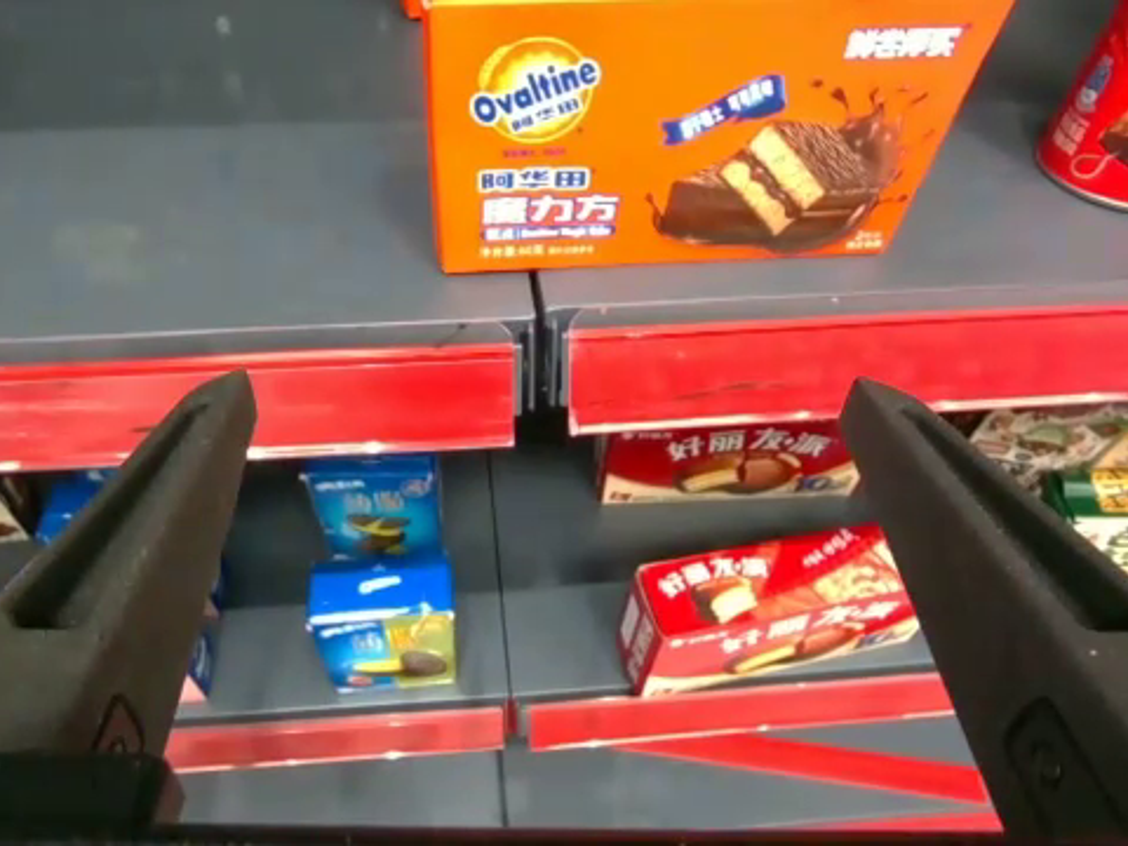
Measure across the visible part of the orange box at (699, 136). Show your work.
True span ≈ 17.5 cm
Edge pixels: (428, 136), (943, 136)
Apparent span = 943 - 428 = 515 px
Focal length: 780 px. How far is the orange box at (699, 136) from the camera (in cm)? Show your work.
Distance = focal length · true span / apparent span = 780 · 17.5 / 515 = 26.5 cm
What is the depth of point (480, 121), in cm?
25.6
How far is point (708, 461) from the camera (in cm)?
62.6
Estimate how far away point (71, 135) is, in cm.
35.4
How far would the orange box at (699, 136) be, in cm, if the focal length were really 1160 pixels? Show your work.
Distance = focal length · true span / apparent span = 1160 · 17.5 / 515 = 39.4 cm
